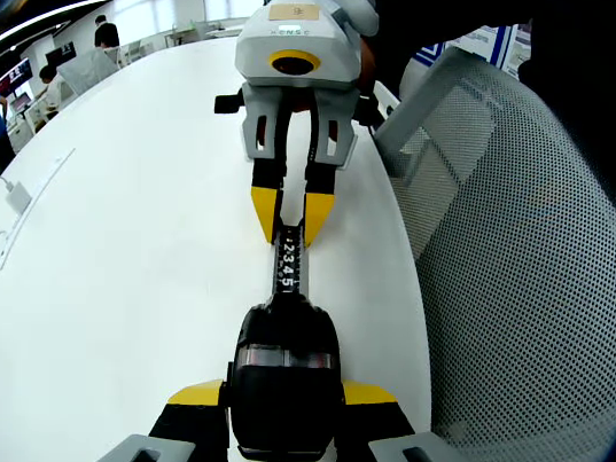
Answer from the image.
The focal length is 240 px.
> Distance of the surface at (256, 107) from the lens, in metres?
0.173 m
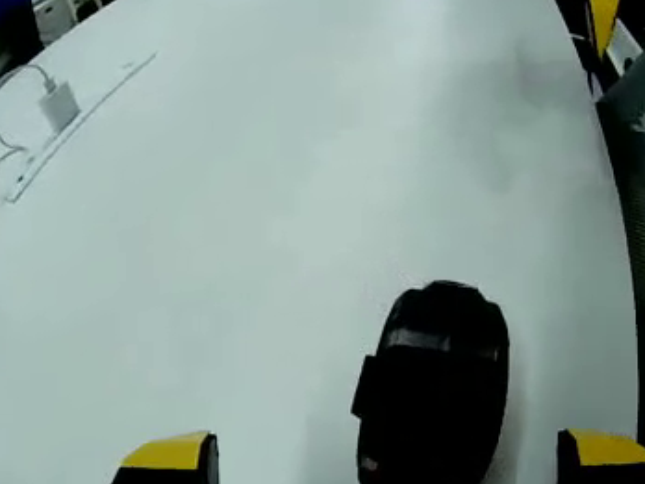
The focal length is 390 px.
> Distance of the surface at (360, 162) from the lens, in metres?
0.288 m
